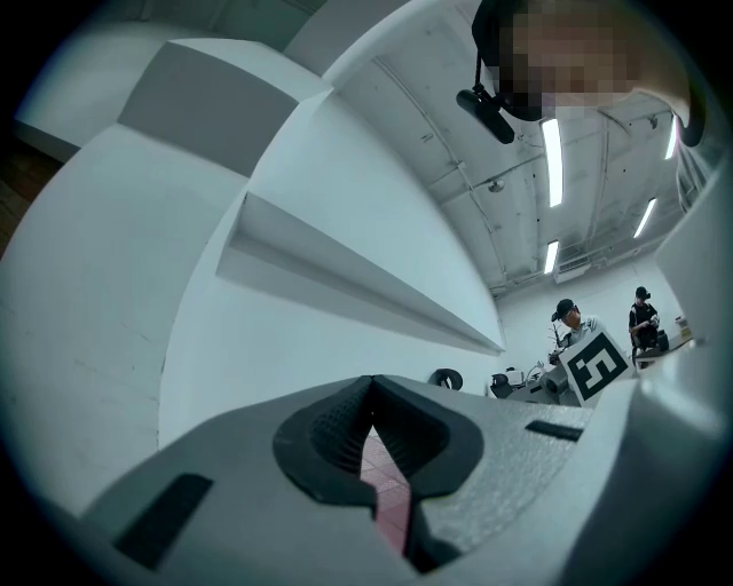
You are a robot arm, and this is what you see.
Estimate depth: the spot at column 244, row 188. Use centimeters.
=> 28.0 centimeters
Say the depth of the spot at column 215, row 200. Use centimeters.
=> 23.0 centimeters
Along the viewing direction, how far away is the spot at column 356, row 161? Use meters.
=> 0.745 meters
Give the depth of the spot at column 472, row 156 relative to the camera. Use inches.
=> 61.2 inches
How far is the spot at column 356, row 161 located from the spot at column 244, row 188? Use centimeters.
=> 66.9 centimeters
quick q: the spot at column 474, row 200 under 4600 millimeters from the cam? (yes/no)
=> yes
